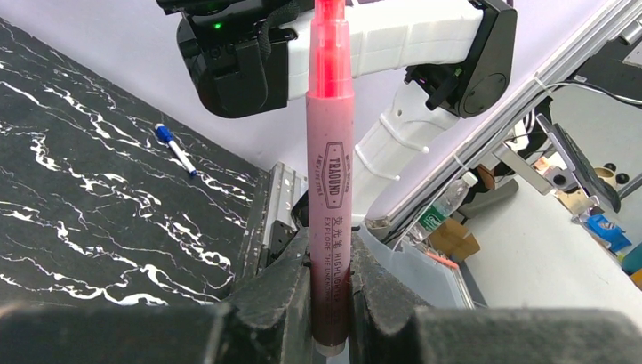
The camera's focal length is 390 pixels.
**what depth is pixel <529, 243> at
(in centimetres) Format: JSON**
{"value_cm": 245.8}

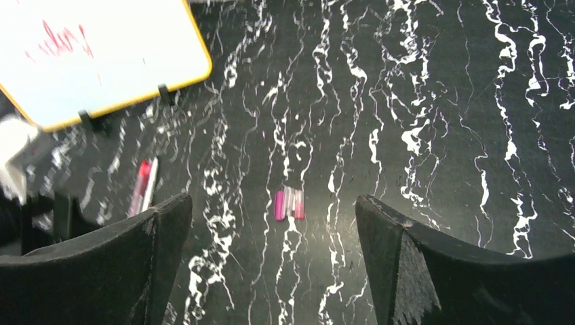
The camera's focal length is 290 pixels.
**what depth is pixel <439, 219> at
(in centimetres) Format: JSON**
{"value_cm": 37.7}

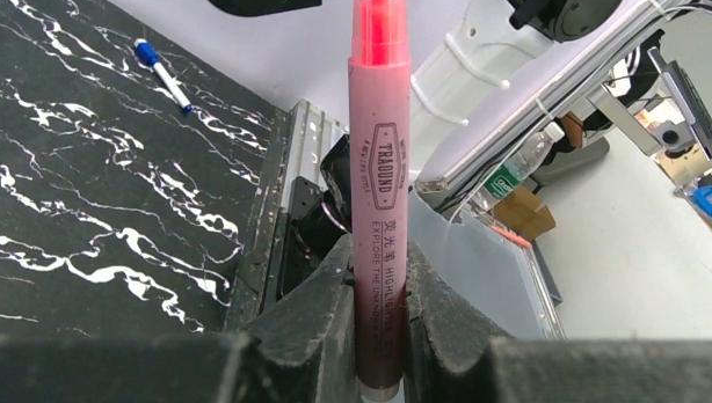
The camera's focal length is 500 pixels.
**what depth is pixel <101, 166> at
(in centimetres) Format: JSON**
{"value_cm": 46.6}

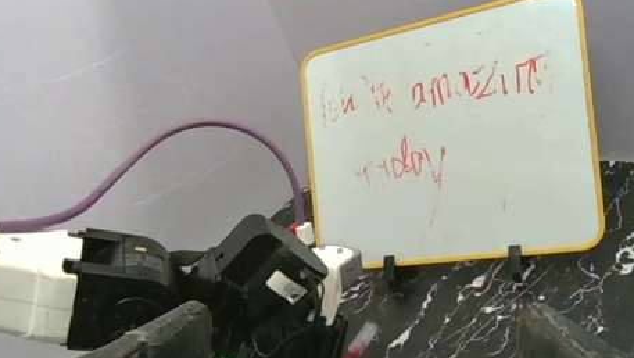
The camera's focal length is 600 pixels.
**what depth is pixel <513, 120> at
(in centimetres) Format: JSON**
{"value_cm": 64.0}

